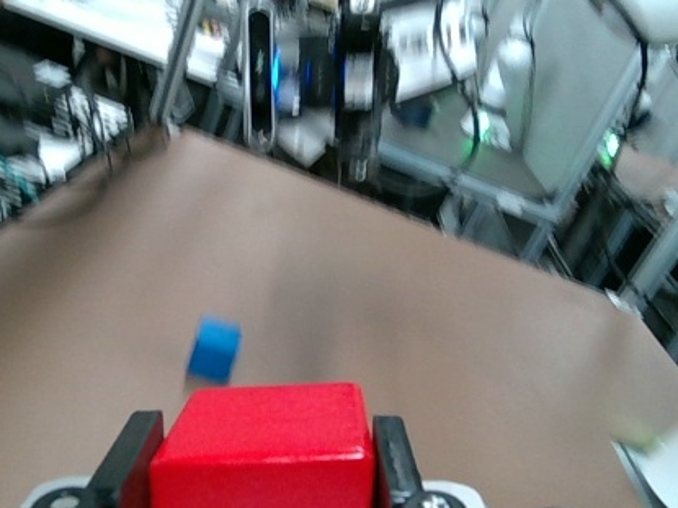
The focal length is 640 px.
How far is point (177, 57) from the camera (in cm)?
140.2
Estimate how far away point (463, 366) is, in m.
1.00
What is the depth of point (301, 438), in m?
0.14
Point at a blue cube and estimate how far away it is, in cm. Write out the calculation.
Pixel: (213, 348)
Edges: (193, 344), (235, 357)
Apparent size = √((235 − 193)² + (357 − 344)²) = 44 px
True size ≈ 5.1 cm
Distance = focal length × true size / apparent size = 640 × 5.1 / 44 = 74.2 cm
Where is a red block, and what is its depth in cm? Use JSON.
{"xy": [260, 495], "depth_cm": 13.4}
